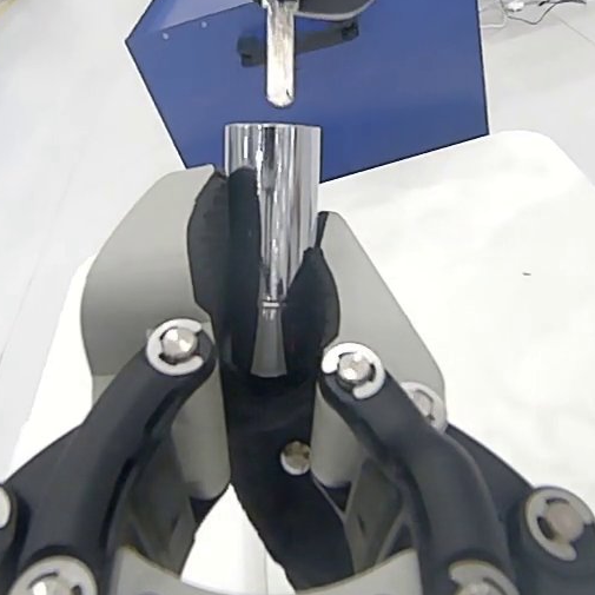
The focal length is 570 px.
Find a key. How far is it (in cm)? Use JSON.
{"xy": [282, 10], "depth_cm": 15.1}
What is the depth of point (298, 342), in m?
0.11
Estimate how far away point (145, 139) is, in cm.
239.2
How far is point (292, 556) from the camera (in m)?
0.10
